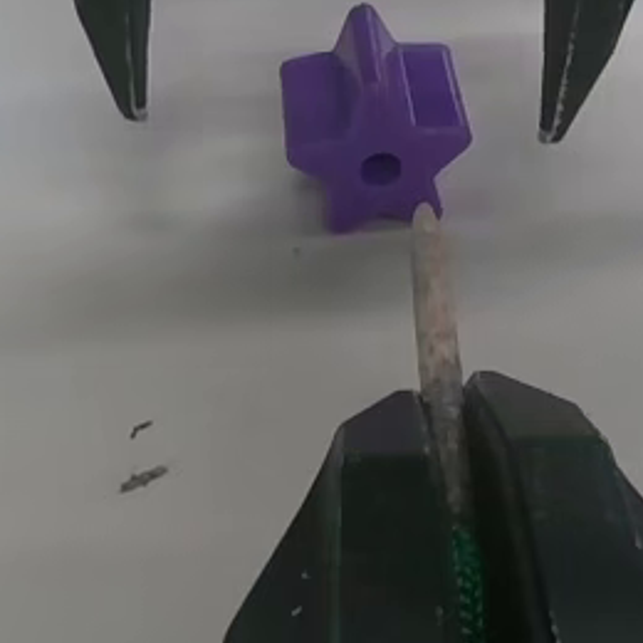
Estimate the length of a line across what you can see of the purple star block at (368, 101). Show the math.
True size ≈ 3.9 cm
Edge pixels: (349, 14), (397, 224)
Size in the image = √((397 - 349)² + (224 - 14)²) = 215 px
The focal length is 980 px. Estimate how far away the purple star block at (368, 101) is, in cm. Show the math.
Distance = focal length × true size / size in the image = 980 × 3.9 / 215 = 17.8 cm
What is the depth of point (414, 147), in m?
0.169
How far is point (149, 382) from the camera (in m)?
0.162
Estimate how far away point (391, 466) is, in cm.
7.8
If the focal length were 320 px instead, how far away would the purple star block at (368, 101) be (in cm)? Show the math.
Distance = focal length × true size / size in the image = 320 × 3.9 / 215 = 5.8 cm
